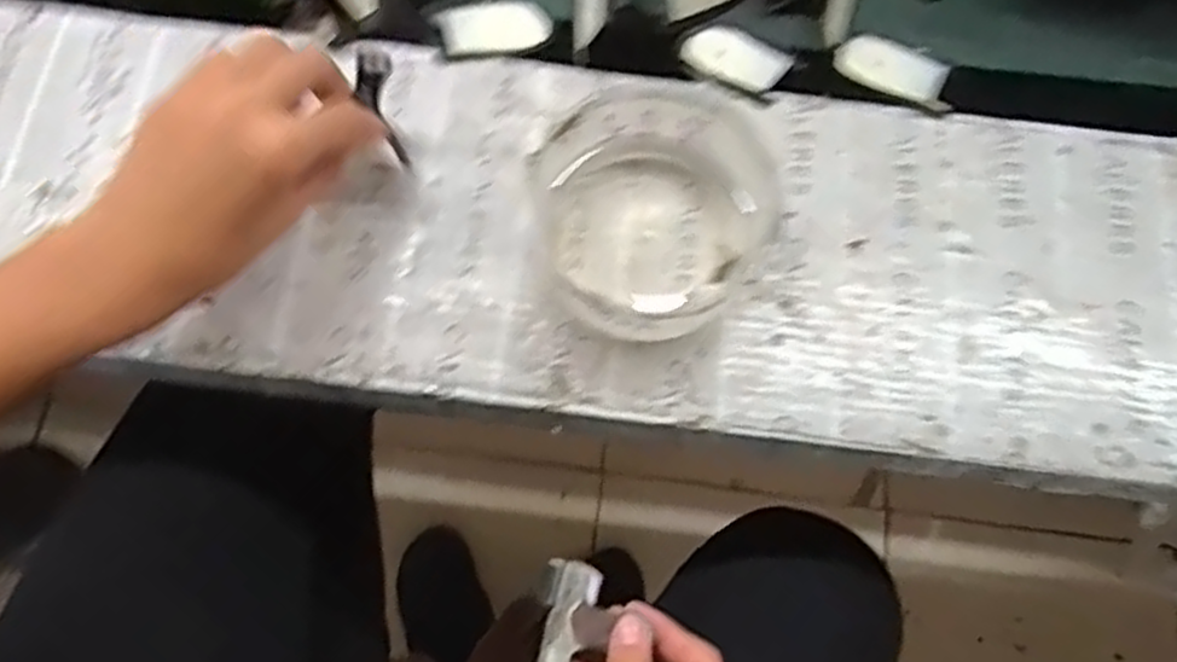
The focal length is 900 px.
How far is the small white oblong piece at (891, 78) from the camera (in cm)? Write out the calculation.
Edges: (833, 64), (951, 107)
Real size ~ 7.2 cm
Size in the image = sqrt((951 - 833)**2 + (107 - 64)**2) = 126 px
Distance from the camera = focal length * real size / size in the image = 900 * 7.2 / 126 = 51.4 cm
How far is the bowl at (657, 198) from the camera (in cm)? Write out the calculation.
Edges: (657, 87), (657, 342)
Real size ~ 12.6 cm
Size in the image = 342 - 87 = 255 px
Distance from the camera = focal length * real size / size in the image = 900 * 12.6 / 255 = 44.5 cm
